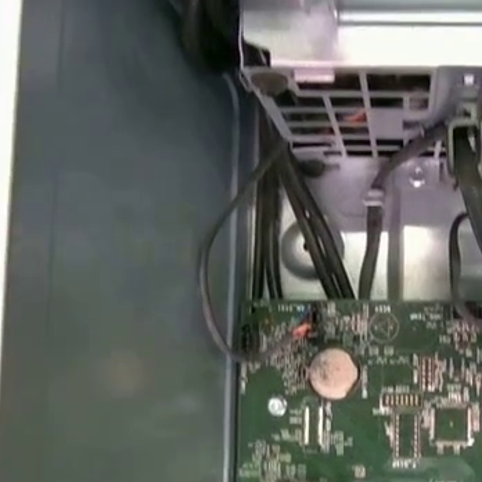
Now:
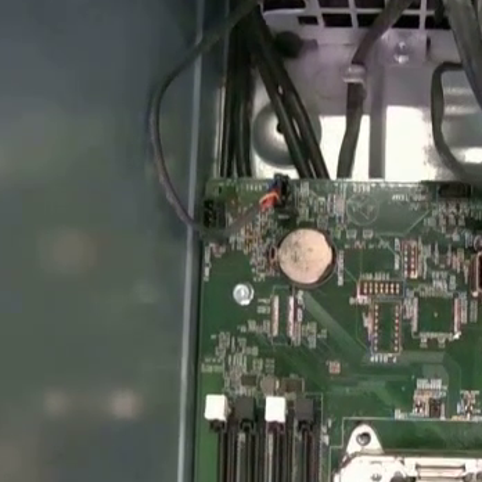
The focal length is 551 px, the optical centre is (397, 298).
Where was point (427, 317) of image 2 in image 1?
[443, 427]
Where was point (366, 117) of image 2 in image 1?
[385, 233]
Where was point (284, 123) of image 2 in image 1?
[310, 243]
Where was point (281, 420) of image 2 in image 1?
out of view
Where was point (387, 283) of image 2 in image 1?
[406, 395]
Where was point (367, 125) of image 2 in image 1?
[386, 240]
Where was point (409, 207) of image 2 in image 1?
[426, 325]
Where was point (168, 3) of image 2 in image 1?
[211, 159]
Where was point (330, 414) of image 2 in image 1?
out of view
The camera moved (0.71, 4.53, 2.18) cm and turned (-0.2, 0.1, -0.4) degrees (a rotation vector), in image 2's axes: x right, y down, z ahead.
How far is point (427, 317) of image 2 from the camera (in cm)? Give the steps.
In image 1: (443, 427)
Lens distortion: small
Without the rotation = (443, 427) rotated by (0.2, -0.1, 0.4) degrees = (441, 425)
Shift in y = 425 − 317 = 108 px
Pixels from centre = 425 − 298 = 127 px
Depth = (focal length × move down − pixels from centre × move ahead) / shift = (551 × 4.53 − 127 × 2.18) / 108 = (2496.03 − 276.86) / 108 = 2219.17 / 108 = 20.5 cm
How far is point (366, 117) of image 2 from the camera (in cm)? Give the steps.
In image 1: (385, 233)
Lens distortion: small
Without the rotation = (385, 233) rotated by (0.2, -0.1, 0.4) degrees = (384, 231)
Shift in y = 231 − 117 = 114 px
Pixels from centre = 231 − 298 = -67 px
Depth = (focal length × move down − pixels from centre × move ahead) / shift = (551 × 4.53 − (-67) × 2.18) / 114 = (2496.03 − (-146.06)) / 114 = 2642.09 / 114 = 23.2 cm
